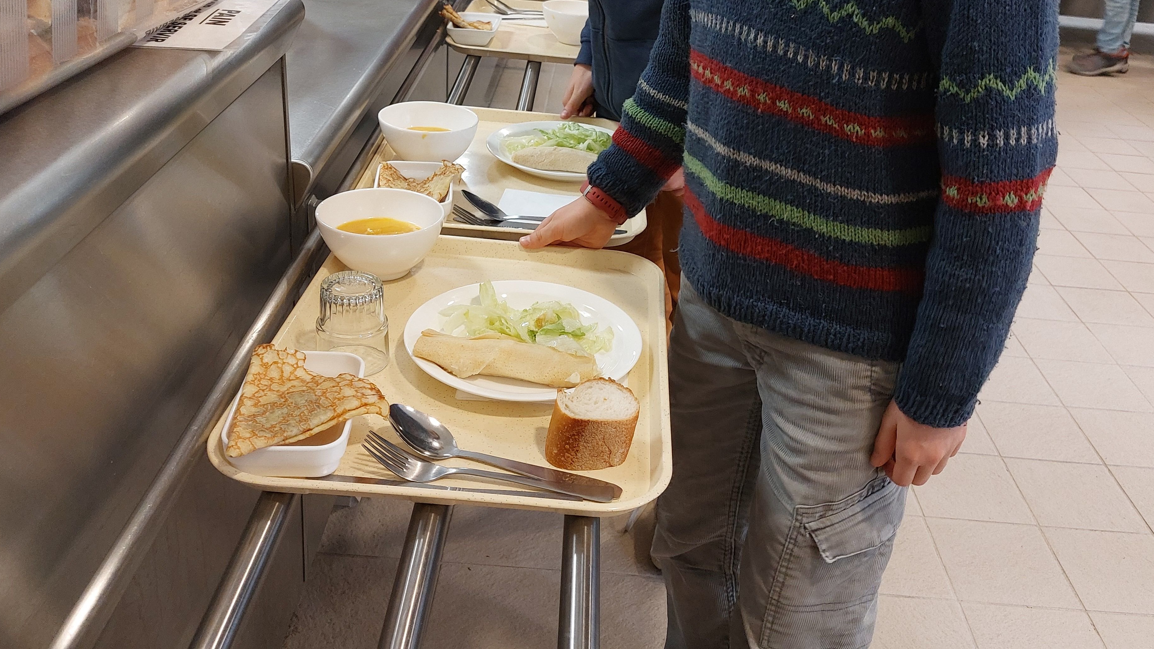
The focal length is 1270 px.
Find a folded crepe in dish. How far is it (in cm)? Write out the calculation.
Pixel: (505, 359)
Endpoints: (416, 346), (600, 372)
Size in the image = sqrt((600 - 416)**2 + (372 - 346)**2) = 186 px
True size ~ 16.4 cm
Depth = focal length * true size / size in the image = 1270 * 16.4 / 186 = 112.0 cm
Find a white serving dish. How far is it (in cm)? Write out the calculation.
Pixel: (525, 298)
Endpoints: (406, 335), (641, 333)
Size in the image = sqrt((641 - 406)**2 + (335 - 333)**2) = 235 px
True size ~ 22.4 cm
Depth = focal length * true size / size in the image = 1270 * 22.4 / 235 = 121.1 cm
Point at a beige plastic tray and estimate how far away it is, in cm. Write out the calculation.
Pixel: (496, 417)
Endpoints: (217, 426), (666, 356)
Size in the image = sqrt((666 - 217)**2 + (426 - 356)**2) = 454 px
True size ~ 40.9 cm
Depth = focal length * true size / size in the image = 1270 * 40.9 / 454 = 114.4 cm
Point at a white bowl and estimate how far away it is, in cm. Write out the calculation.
Pixel: (307, 449)
Endpoints: (268, 475), (358, 357)
Size in the image = sqrt((358 - 268)**2 + (475 - 357)**2) = 148 px
True size ~ 11.1 cm
Depth = focal length * true size / size in the image = 1270 * 11.1 / 148 = 95.2 cm
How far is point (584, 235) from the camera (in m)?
1.358
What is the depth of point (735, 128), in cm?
113.4
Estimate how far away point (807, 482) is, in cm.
118.2
